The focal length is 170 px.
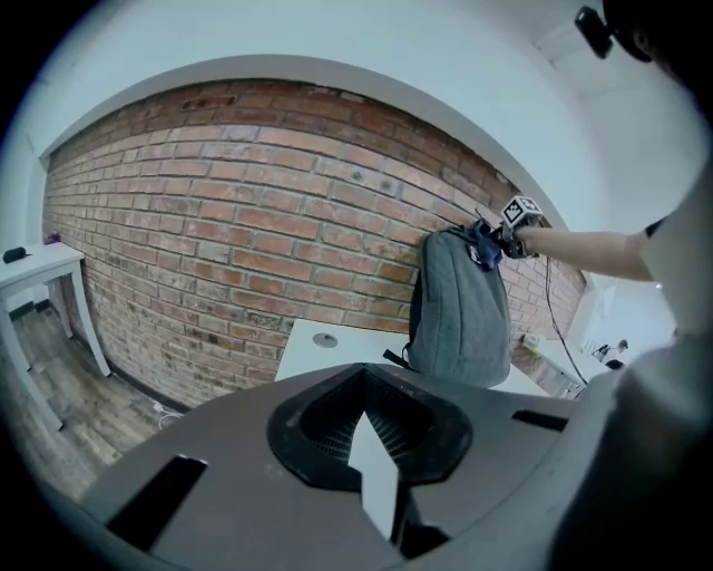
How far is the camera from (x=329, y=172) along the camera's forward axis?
394 mm

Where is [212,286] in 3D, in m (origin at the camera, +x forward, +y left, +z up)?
(0.411, 0.441, -0.009)

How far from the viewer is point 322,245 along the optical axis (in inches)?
17.47

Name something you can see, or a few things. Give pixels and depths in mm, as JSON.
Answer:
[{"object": "backpack", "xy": [459, 312], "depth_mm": 299}]

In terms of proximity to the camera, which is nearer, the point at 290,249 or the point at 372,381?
the point at 372,381

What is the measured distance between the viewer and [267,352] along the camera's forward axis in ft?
1.639

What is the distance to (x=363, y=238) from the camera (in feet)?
1.500

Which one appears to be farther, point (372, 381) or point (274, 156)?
point (274, 156)

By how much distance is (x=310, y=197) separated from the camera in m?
0.404

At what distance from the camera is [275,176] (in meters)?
0.373

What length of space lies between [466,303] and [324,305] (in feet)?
1.213

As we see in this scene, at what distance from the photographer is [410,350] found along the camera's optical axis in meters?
0.367

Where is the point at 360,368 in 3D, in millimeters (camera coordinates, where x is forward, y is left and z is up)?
(100, -1, -55)

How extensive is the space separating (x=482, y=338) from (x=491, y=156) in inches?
21.72

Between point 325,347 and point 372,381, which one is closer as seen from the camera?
point 372,381

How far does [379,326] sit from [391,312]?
61mm

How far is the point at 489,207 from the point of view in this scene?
1.636ft

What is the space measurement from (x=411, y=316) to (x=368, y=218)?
31.9 centimetres
